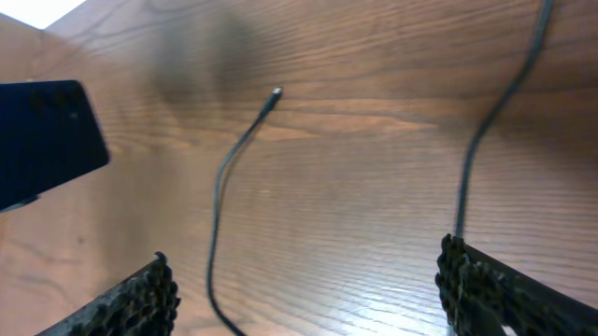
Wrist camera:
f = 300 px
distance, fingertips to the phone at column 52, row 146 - 23.0 centimetres
